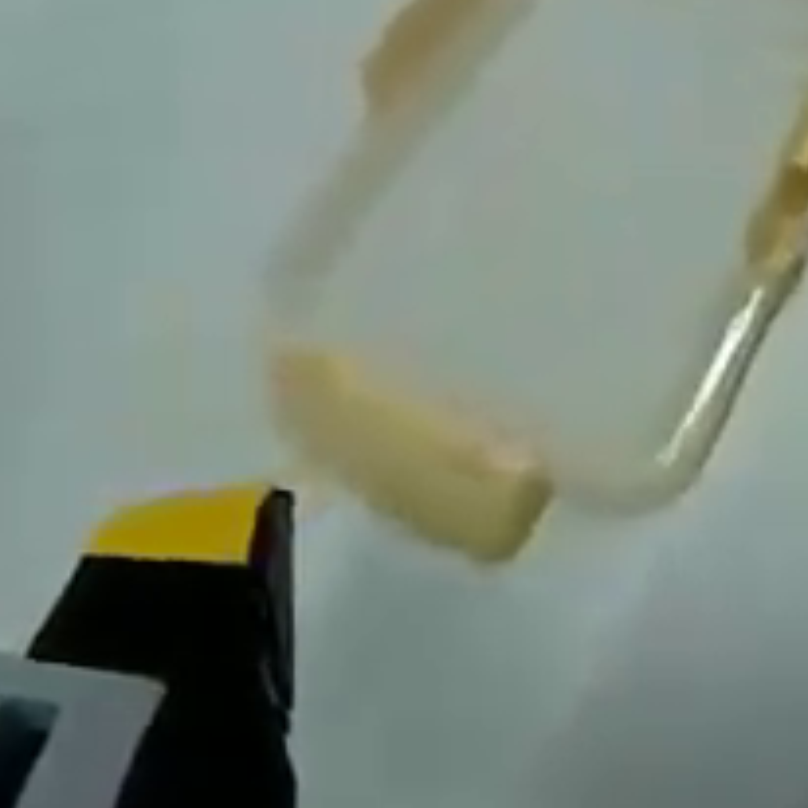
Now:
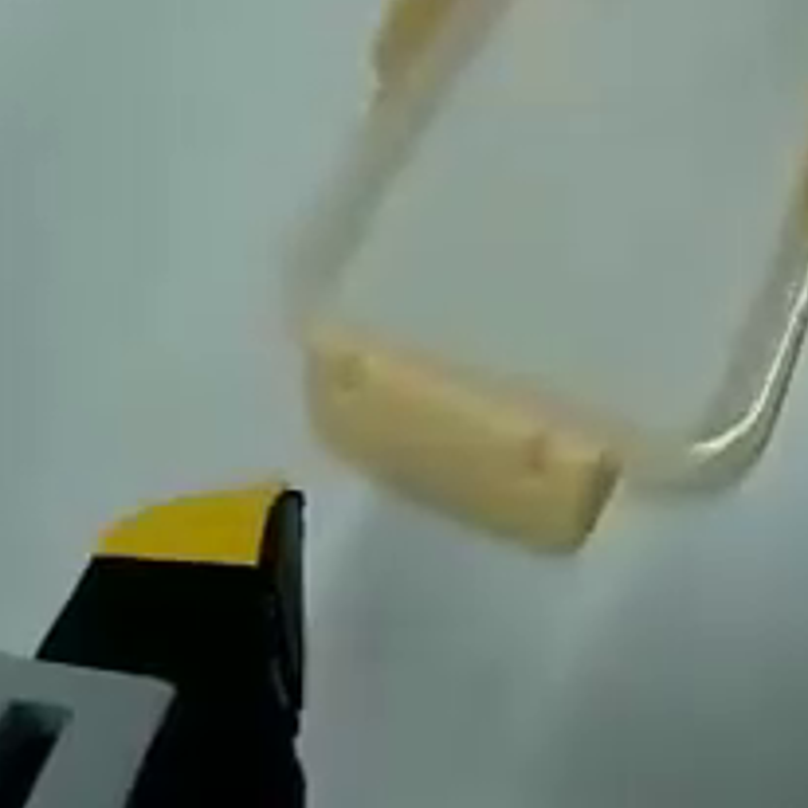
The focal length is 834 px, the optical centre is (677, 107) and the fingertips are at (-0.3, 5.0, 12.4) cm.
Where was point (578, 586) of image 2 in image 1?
[514, 595]
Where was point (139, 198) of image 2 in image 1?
[136, 199]
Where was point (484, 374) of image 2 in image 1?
[442, 389]
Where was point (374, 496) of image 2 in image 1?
[331, 497]
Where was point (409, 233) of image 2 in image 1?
[385, 252]
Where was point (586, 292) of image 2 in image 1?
[543, 316]
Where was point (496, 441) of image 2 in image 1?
[440, 450]
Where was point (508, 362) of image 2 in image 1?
[465, 380]
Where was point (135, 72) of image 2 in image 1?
[144, 75]
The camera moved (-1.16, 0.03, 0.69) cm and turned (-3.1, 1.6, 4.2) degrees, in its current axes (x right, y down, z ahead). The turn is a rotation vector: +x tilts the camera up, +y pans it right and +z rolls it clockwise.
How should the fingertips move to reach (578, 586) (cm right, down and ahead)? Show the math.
Match in image 1: (514, 595)
Lens distortion: too large to triangulate
Depth ≈ 13.3 cm
Right of the camera ≈ -1.8 cm
Down from the camera ≈ 8.7 cm
From the fingertips = (right, down, depth) - fingertips = (-1.8, 8.7, 13.3) - (-0.3, 5.0, 12.4) = (-1.5, 3.7, 0.9) cm
Would closing now pinch that exact spot? no
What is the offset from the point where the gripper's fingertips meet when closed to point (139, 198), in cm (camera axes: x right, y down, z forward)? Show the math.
Match in image 1: (136, 199)
Lens distortion: too large to triangulate
Depth ≈ 19.6 cm
Right of the camera ≈ -15.0 cm
Down from the camera ≈ 2.5 cm
From the fingertips = (right, down, depth) - fingertips = (-15.0, 2.5, 19.6) - (-0.3, 5.0, 12.4) = (-14.7, -2.5, 7.2) cm
Would closing now pinch that exact spot? no
